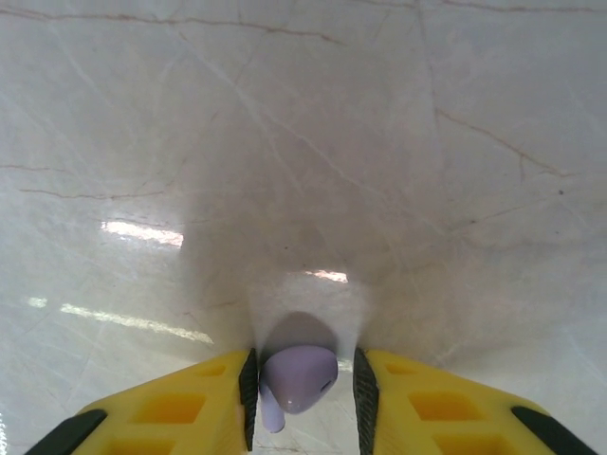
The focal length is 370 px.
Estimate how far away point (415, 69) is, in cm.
5.9
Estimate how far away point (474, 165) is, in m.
0.066
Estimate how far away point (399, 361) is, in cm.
8.0
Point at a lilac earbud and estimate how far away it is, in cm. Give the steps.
Position in the image: (299, 375)
Edge pixels: (273, 356), (311, 405)
Size in the image = sqrt((311 - 273)^2 + (405 - 356)^2) = 62 px
True size: about 1.4 cm
Distance from the camera = focal length * true size / size in the image = 370 * 1.4 / 62 = 8.4 cm
